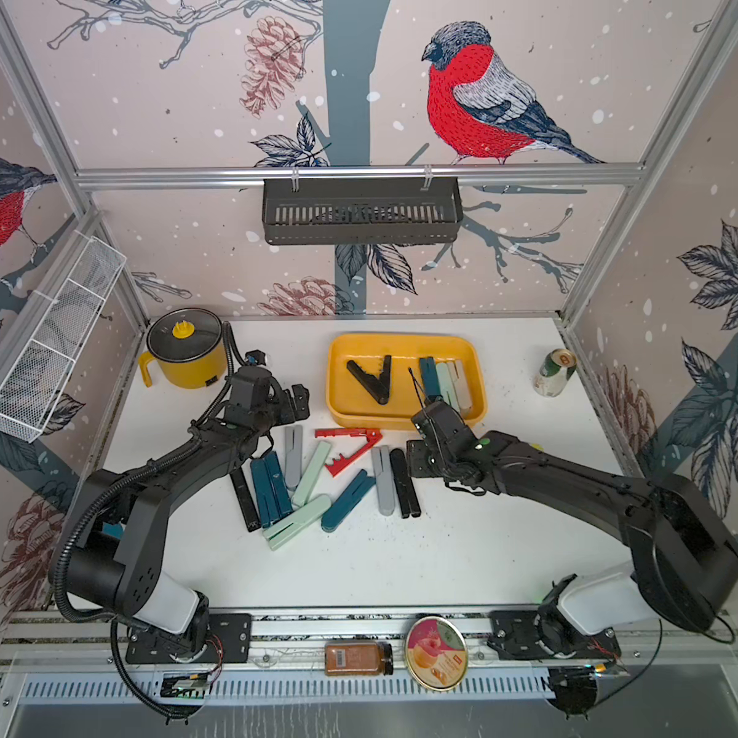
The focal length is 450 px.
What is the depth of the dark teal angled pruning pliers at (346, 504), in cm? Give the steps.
Edge pixels: (324, 531), (368, 476)
Actual size ≈ 13.6 cm
Size in pixels = √((368 − 324)² + (531 − 476)²) = 70 px
Depth = focal length × actual size / size in pixels = 450 × 13.6 / 70 = 87.4 cm
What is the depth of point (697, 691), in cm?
70.9
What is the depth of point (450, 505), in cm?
90.0
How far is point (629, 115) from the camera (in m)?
0.878
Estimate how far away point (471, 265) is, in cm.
116.4
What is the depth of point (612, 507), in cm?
47.5
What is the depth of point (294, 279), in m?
1.189
